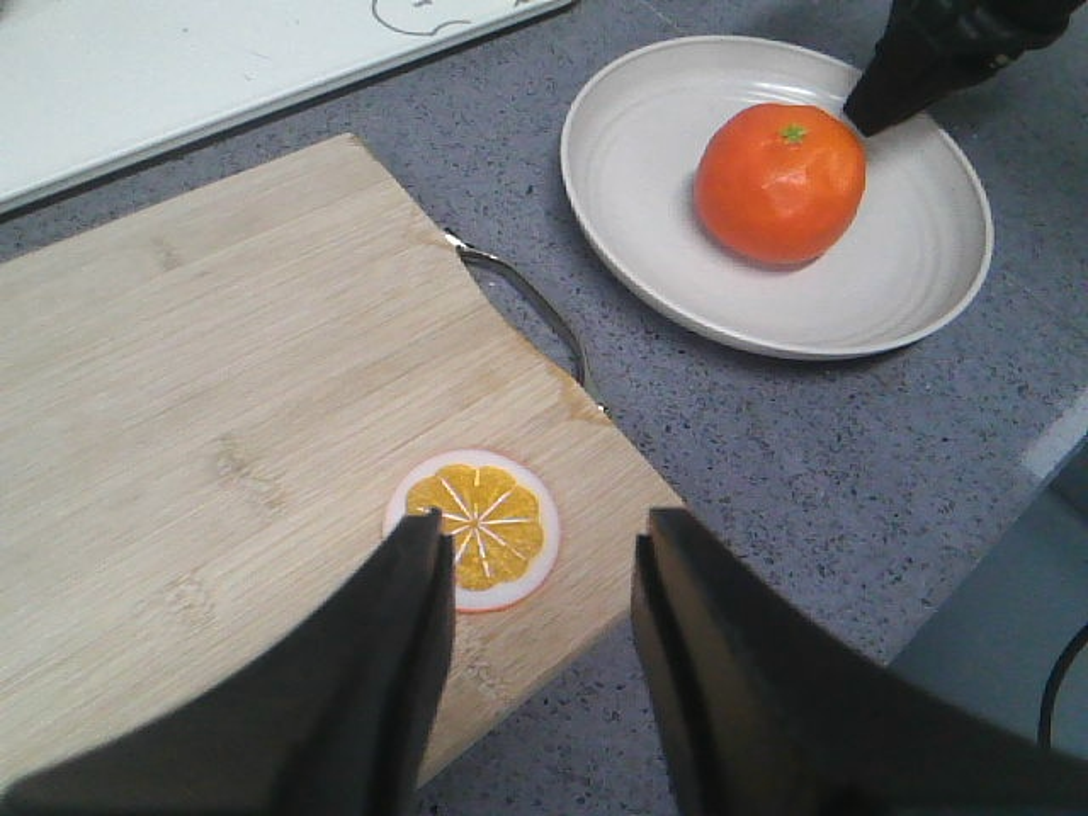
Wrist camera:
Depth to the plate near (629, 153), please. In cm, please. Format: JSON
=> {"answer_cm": 41.4}
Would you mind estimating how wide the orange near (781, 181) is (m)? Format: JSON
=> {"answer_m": 0.071}
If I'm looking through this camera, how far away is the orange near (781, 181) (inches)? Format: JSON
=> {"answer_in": 13.9}
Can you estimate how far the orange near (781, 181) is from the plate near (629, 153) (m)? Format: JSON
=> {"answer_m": 0.089}
